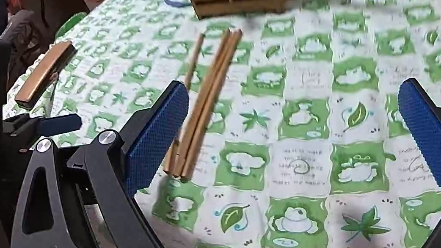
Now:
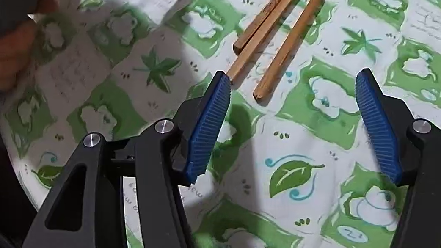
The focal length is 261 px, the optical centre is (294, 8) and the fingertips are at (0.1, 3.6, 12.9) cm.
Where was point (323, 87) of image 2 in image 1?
[236, 158]
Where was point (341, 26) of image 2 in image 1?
[239, 112]
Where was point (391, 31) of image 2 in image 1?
[276, 100]
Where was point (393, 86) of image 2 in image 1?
[284, 138]
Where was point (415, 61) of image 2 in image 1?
[297, 114]
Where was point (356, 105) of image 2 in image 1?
[260, 161]
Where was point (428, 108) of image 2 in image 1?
[316, 143]
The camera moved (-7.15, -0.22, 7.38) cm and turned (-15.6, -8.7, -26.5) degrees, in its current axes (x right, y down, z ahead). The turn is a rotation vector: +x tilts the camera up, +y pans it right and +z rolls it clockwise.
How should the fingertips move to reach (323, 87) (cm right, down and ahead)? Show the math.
Match in image 1: (236, 158)
Lens distortion: too large to triangulate
Depth by eye: about 14.1 cm
Right of the camera: about 1.7 cm
Down from the camera: about 4.4 cm
Offset = (right, down, depth) - fingertips = (1.7, 4.4, 14.1) - (0.1, 3.6, 12.9) = (1.6, 0.8, 1.2) cm
Would closing now pinch that exact spot? maybe
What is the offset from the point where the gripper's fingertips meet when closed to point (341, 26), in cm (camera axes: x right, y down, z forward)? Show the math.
Match in image 1: (239, 112)
Lens distortion: too large to triangulate
Depth by eye: about 17.5 cm
Right of the camera = (x - centre x) * depth / focal length = (341 - 294) * 17.5 / 261 = 3.2 cm
Down from the camera = (y - centre y) * depth / focal length = (26 - 8) * 17.5 / 261 = 1.2 cm
Offset = (right, down, depth) - fingertips = (3.2, 1.2, 17.5) - (0.1, 3.6, 12.9) = (3.1, -2.4, 4.6) cm
Would closing now pinch that exact spot? no
